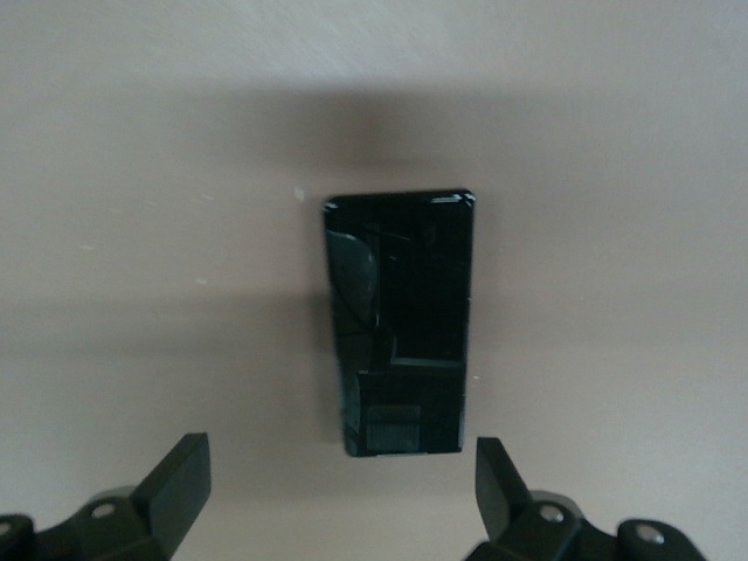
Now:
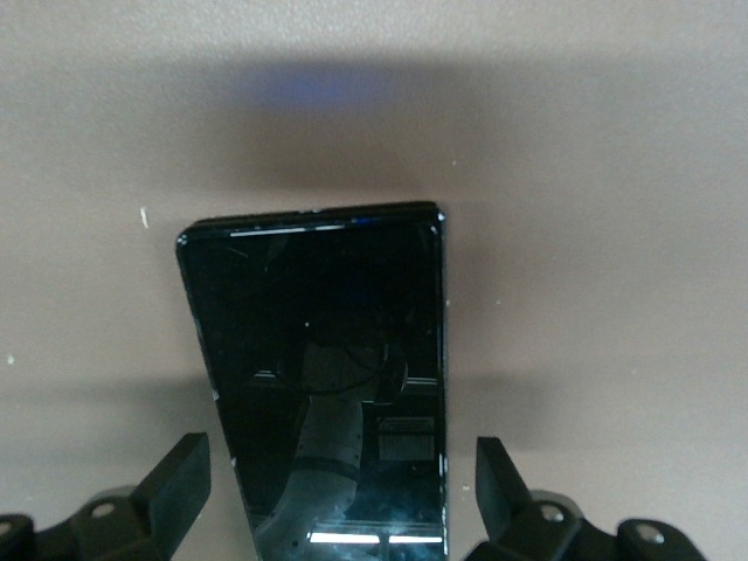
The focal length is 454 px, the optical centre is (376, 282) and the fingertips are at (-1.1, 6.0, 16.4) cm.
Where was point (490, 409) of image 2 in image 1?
[496, 330]
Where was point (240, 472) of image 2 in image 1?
[343, 366]
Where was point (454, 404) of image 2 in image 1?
[473, 325]
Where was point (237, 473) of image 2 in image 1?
[341, 369]
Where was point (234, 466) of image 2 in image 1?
[338, 364]
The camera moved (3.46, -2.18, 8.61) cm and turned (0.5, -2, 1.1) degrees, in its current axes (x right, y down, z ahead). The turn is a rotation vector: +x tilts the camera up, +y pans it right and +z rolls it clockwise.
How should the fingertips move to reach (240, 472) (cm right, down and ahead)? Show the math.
In image 1: (343, 366)
Lens distortion: small
With the camera's turn undone = (343, 366) rotated by (-0.5, 2, -1.1) degrees = (361, 370)
Disparity in x = 361 - 240 = 121 px
Pixels from centre = 361 - 376 = -15 px
Depth = (focal length * move right - pixels from centre * move ahead) / disparity = (454 * 3.46 - (-15) * 8.61) / 121 = (1570.84 - (-129.15)) / 121 = 1699.99 / 121 = 14.0 cm
Right of the camera = (x - centre x) * depth / focal length = (240 - 376) * 14.0 / 454 = -4.2 cm
Down from the camera = (y - centre y) * depth / focal length = (472 - 282) * 14.0 / 454 = 5.9 cm
Offset = (right, down, depth) - fingertips = (-4.2, 5.9, 14.0) - (-1.1, 6.0, 16.4) = (-3.1, -0.1, -2.4) cm
Between the fingers? maybe
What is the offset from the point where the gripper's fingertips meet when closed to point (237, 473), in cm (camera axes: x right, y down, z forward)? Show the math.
In image 1: (341, 369)
Lens distortion: small
With the camera's turn undone = (341, 369) rotated by (-0.5, 2, -1.1) degrees = (359, 373)
Disparity in x = 359 - 237 = 122 px
Pixels from centre = 359 - 376 = -17 px
Depth = (focal length * move right - pixels from centre * move ahead) / disparity = (454 * 3.46 - (-17) * 8.61) / 122 = (1570.84 - (-146.37)) / 122 = 1717.21 / 122 = 14.1 cm
Right of the camera = (x - centre x) * depth / focal length = (237 - 376) * 14.1 / 454 = -4.3 cm
Down from the camera = (y - centre y) * depth / focal length = (473 - 282) * 14.1 / 454 = 5.9 cm
Offset = (right, down, depth) - fingertips = (-4.3, 5.9, 14.1) - (-1.1, 6.0, 16.4) = (-3.2, -0.1, -2.3) cm
Between the fingers? maybe
